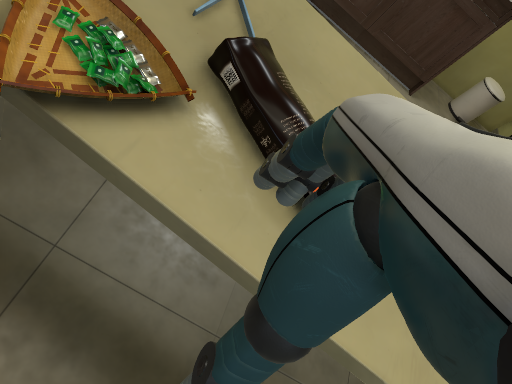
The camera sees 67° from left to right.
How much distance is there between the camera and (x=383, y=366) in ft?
1.905

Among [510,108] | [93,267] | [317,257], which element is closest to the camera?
[317,257]

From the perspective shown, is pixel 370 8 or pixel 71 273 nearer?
pixel 71 273

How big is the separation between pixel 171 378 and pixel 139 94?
98.2 cm

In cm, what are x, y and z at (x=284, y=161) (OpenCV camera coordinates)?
(1.3, -1.4, 17.6)

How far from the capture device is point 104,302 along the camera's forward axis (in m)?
1.186

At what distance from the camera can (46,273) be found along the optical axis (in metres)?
1.135

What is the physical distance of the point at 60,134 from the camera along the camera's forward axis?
0.489 metres

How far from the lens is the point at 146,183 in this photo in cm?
50.1

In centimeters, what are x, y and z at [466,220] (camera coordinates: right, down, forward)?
(3.4, 0.5, 6.3)

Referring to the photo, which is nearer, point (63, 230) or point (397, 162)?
point (397, 162)

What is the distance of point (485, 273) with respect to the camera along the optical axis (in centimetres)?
5.7

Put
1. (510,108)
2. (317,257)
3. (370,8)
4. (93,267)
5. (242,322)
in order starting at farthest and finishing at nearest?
1. (510,108)
2. (370,8)
3. (93,267)
4. (242,322)
5. (317,257)

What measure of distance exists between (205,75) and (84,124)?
0.240m

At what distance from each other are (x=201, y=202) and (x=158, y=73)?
21.6 centimetres

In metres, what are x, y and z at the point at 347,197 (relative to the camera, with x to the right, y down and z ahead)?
(0.021, 0.001, 0.091)

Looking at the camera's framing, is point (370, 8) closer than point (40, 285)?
No

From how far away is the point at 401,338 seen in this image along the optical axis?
2.063 ft

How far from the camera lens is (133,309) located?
1.223m

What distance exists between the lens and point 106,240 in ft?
4.181

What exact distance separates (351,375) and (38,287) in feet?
3.954

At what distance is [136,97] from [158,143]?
7.7 centimetres

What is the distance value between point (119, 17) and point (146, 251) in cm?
89.6
